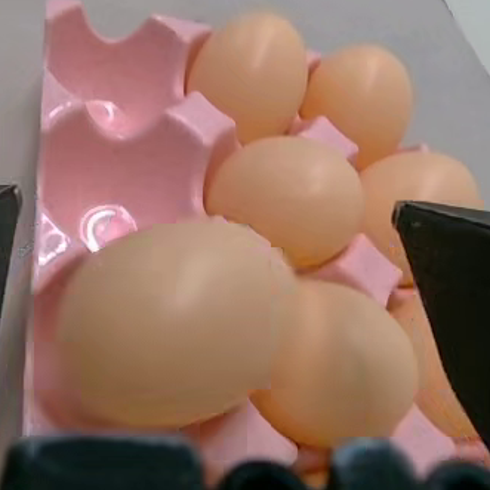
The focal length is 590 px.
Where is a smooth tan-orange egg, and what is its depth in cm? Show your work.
Position in the image: (289, 187)
Edge pixels: (232, 156), (355, 232)
Size in the image = √((355 − 232)² + (232 − 156)²) = 145 px
Actual size ≈ 3.9 cm
Depth = focal length × actual size / size in the image = 590 × 3.9 / 145 = 15.9 cm
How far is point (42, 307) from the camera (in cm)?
12.6
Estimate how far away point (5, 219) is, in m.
0.094
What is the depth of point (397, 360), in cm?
12.8
